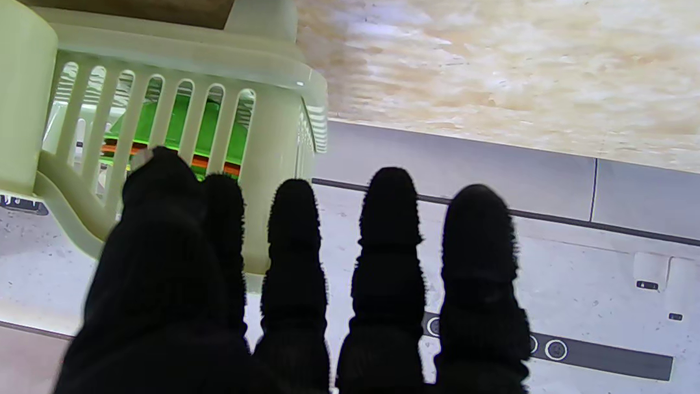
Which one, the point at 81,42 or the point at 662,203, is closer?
the point at 81,42

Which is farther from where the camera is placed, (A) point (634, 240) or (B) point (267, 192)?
(A) point (634, 240)

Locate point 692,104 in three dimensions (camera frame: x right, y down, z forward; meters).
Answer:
(0.260, -0.070, 0.300)

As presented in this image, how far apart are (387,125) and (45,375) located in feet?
2.283

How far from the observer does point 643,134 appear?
37.9cm

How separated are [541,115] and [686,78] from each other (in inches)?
4.54

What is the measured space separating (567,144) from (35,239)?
801 millimetres

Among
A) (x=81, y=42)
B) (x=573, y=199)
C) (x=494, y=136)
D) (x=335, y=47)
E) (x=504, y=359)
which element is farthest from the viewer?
(x=573, y=199)

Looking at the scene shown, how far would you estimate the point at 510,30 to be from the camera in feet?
0.788

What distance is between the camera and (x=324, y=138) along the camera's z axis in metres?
0.346

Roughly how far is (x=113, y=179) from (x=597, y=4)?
0.296 metres

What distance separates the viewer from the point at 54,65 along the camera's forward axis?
218mm

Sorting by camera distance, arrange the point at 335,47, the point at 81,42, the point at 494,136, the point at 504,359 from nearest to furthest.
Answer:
the point at 504,359 → the point at 81,42 → the point at 335,47 → the point at 494,136

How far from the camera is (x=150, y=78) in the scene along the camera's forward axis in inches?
8.74

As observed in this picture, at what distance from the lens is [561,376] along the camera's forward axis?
51.9cm

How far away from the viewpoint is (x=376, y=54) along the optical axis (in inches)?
11.57

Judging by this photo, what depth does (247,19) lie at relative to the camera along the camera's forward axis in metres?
0.232

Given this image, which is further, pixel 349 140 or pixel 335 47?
pixel 349 140

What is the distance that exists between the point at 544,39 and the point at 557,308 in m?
0.411

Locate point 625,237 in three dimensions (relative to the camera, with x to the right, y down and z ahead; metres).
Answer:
(0.377, 0.057, 0.525)

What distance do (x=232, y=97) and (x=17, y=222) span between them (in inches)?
23.14

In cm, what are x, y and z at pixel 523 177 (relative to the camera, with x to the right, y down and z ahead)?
(23.9, -2.7, 52.4)

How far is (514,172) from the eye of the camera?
0.525m
